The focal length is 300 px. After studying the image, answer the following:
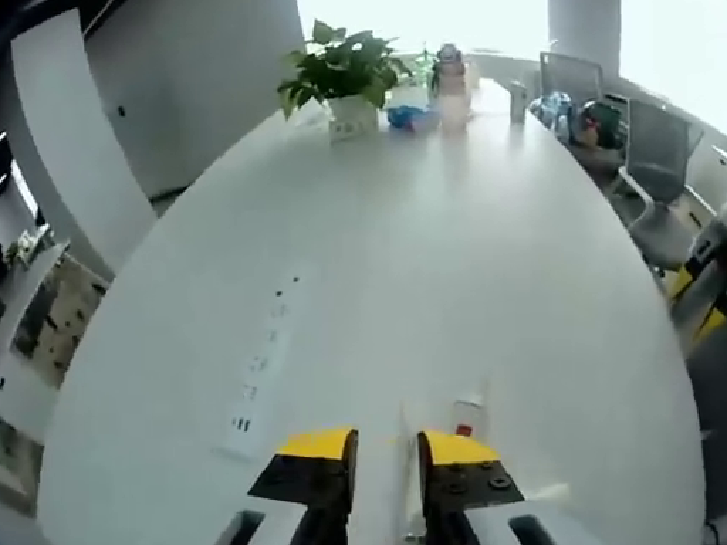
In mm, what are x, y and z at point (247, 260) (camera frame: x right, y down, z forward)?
(-208, -24, 512)

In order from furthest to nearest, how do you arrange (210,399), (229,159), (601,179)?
(601,179)
(229,159)
(210,399)

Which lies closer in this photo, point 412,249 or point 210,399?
point 210,399

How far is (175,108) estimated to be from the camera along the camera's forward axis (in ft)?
6.38

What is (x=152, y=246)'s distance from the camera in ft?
2.14

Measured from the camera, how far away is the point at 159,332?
0.44 metres

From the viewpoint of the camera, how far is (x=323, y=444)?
9.2 centimetres

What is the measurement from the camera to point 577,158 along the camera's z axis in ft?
3.58

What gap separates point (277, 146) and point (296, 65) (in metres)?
0.28

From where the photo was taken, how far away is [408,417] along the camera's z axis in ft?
0.93

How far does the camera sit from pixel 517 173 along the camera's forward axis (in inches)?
22.14

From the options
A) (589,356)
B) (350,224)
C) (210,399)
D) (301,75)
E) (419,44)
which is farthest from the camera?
(419,44)

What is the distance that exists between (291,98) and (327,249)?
0.55 metres

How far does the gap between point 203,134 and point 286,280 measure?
248.0cm

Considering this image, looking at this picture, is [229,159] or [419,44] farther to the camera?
[419,44]

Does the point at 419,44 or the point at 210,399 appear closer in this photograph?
the point at 210,399

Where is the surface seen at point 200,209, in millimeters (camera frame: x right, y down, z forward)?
(-437, -174, 711)

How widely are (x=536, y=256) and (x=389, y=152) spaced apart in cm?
45.3

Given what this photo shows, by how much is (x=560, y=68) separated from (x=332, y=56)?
4.660ft

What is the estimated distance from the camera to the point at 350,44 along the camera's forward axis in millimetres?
660

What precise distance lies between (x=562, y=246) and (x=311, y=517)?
49.0 cm

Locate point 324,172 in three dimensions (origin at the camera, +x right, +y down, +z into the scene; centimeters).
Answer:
(-9.5, -23.8, 68.6)

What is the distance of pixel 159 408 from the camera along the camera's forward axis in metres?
0.34
